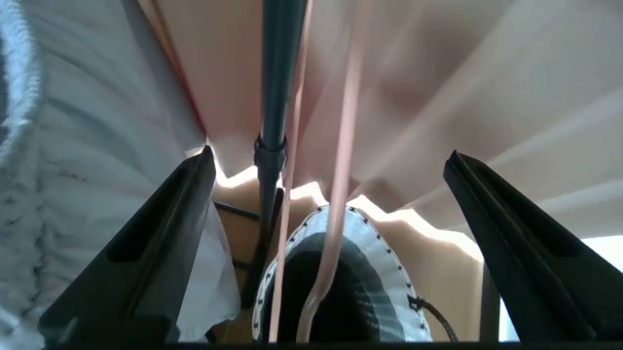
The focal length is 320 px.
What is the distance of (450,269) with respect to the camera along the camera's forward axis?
3.830ft

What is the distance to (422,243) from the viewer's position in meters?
1.172

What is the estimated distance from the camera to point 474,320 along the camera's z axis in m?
1.142

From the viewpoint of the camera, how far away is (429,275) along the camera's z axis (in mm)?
1150

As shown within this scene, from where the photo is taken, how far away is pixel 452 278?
1161mm

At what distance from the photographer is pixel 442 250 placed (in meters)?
1.179
